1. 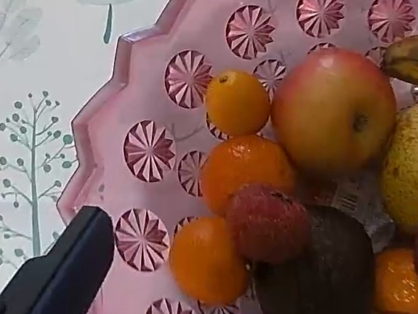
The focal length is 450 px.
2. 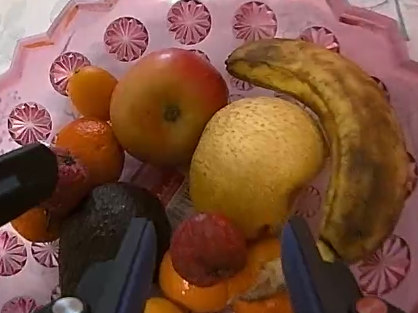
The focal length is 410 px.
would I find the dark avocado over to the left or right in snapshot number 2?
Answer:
left
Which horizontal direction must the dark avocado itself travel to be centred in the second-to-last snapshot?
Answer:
left
